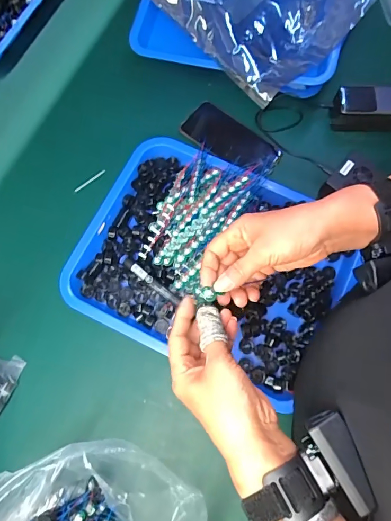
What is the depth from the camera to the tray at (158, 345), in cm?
54.8
